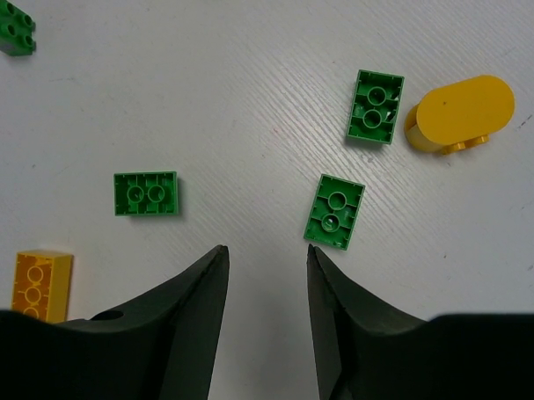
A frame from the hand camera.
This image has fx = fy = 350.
<question>After turning the image 90 degrees counterclockwise, is the yellow block at [462, 113] above or below the orange brick at [38, 285]?
1: above
2: below</question>
<answer>1</answer>
<question>Seen from the camera, in which direction would pushing the orange brick at [38, 285] sideways first bring it nearer to the green brick at [334, 212]: left or right?
1: right
2: left</question>
<answer>1</answer>
<question>To bring the green brick at [334, 212] and the gripper together by moving only the gripper, which way should it go in the camera view: right or left?
1: right
2: left</question>
<answer>1</answer>
<question>Turn the image a quarter turn counterclockwise. Which of the yellow block at [462, 113] or the green brick at [334, 212] would then be further right?
1: the yellow block
2: the green brick</question>
<answer>2</answer>
